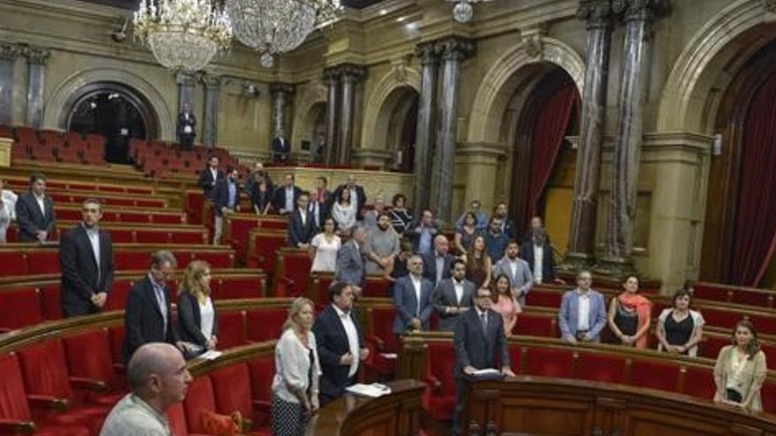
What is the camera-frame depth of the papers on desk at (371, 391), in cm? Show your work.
Edges: (346, 390), (391, 390)
Real size parallel to the image plane ≈ 25.4 cm
Apparent size = 391 - 346 = 45 px
Focal length ≈ 790 px
Depth = focal length * real size / apparent size = 790 * 25.4 / 45 = 445.9 cm
